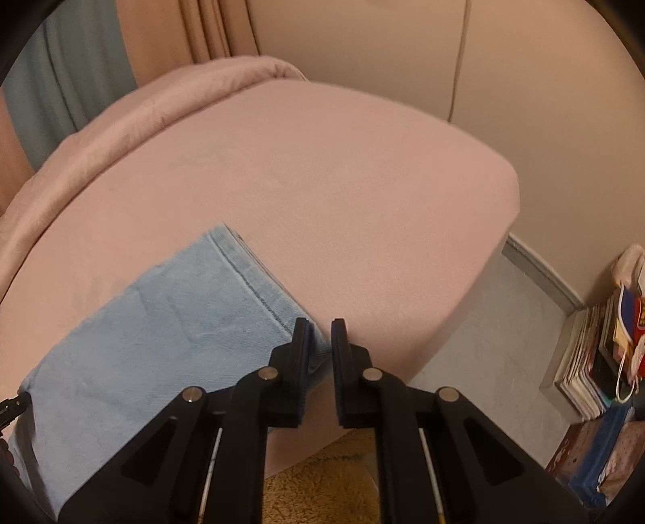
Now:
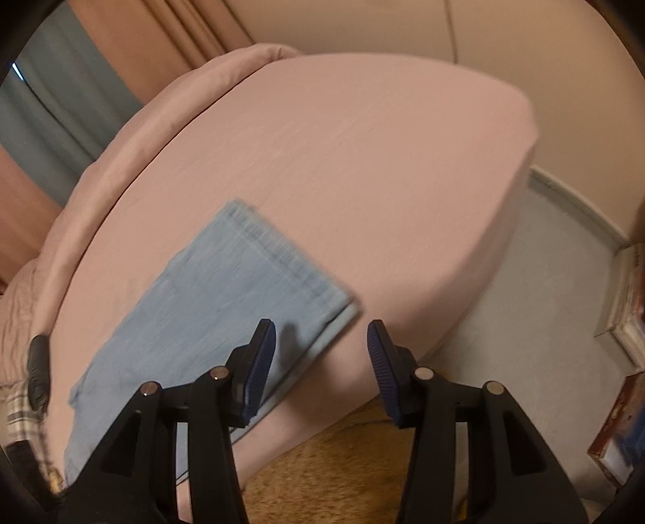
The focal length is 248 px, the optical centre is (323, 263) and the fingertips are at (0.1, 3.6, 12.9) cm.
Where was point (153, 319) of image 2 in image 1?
[119, 331]
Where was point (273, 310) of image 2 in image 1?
[253, 349]
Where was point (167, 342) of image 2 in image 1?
[138, 360]
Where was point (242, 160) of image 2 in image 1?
[235, 179]
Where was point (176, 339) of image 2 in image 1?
[146, 361]
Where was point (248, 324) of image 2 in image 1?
[226, 361]
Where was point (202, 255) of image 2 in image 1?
[181, 275]
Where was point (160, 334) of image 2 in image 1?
[129, 350]
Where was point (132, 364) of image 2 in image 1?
[93, 375]
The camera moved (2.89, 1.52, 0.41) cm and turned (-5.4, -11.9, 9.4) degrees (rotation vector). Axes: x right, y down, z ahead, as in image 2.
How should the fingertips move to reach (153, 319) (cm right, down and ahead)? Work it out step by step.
Same point in image 1: (119, 331)
Lens distortion: too large to triangulate
Depth by eye ≈ 18.5 cm
Right of the camera ≈ -15.7 cm
Down from the camera ≈ 5.1 cm
From the fingertips = (right, down, depth) - fingertips = (-15.7, 5.1, 18.5) - (0.1, 3.6, 12.9) = (-15.8, 1.5, 5.6) cm
If I closed now, would that point be between the fingertips? no
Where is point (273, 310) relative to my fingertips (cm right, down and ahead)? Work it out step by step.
Same point in image 1: (253, 349)
Lens distortion: small
With the camera's turn undone = (253, 349) rotated by (5.4, 11.9, -9.4) degrees = (319, 327)
Shift in x = 319 - 273 = 46 px
Pixels from centre = 319 - 323 = -4 px
Depth = (focal length * move right - pixels from centre * move ahead) / shift = (248 * 2.89 - (-4) * 0.41) / 46 = (716.72 - (-1.64)) / 46 = 718.36 / 46 = 15.6 cm
Right of the camera = (x - centre x) * depth / focal length = (273 - 323) * 15.6 / 248 = -3.1 cm
Down from the camera = (y - centre y) * depth / focal length = (310 - 263) * 15.6 / 248 = 3.0 cm
From the fingertips = (right, down, depth) - fingertips = (-3.1, 3.0, 15.6) - (0.1, 3.6, 12.9) = (-3.2, -0.6, 2.7) cm
If I closed now, would that point be between the fingertips? no
